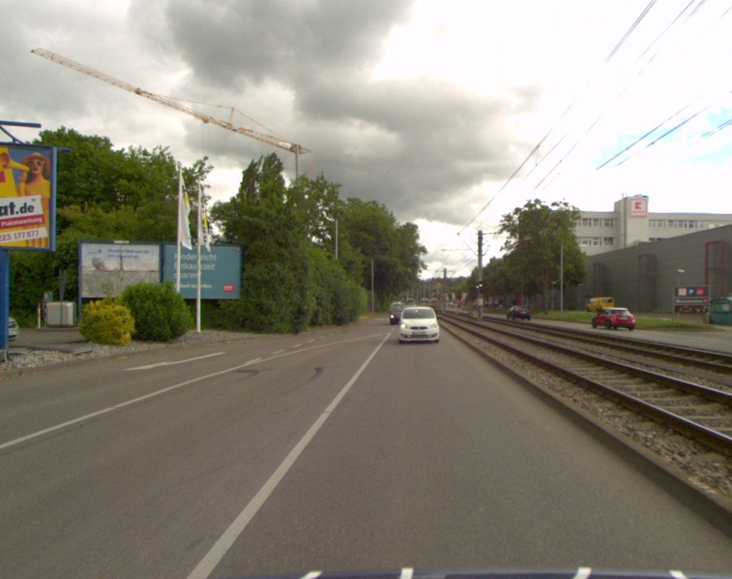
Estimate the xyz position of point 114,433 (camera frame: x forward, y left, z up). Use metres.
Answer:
(7.43, 3.39, -1.99)

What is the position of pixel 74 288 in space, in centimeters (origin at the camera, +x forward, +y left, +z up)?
(2769, 1446, -1)

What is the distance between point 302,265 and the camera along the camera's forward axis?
28.9 m

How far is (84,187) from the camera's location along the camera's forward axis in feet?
151

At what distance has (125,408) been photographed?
9244mm

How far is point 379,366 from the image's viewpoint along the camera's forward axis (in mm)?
14154

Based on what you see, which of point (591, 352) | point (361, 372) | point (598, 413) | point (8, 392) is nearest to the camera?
point (598, 413)

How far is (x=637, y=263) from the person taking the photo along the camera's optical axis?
69.1 meters

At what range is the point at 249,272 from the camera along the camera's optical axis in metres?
27.1

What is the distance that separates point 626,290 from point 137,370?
72493 millimetres

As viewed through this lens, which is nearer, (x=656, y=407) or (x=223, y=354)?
(x=656, y=407)

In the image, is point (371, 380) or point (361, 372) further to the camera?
point (361, 372)

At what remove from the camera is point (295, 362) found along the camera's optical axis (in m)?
16.0

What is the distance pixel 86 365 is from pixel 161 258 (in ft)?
44.5

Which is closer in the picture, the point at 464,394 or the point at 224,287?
the point at 464,394

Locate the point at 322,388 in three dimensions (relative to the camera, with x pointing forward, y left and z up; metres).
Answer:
(10.79, 0.85, -2.05)

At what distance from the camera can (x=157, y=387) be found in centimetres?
1139

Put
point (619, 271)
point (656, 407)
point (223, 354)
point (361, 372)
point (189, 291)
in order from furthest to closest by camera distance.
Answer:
point (619, 271), point (189, 291), point (223, 354), point (361, 372), point (656, 407)

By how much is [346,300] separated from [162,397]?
85.3ft

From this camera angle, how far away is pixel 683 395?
8.29m

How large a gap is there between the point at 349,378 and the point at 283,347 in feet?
32.9

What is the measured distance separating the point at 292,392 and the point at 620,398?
6.14 m

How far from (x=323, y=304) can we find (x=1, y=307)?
2156 cm
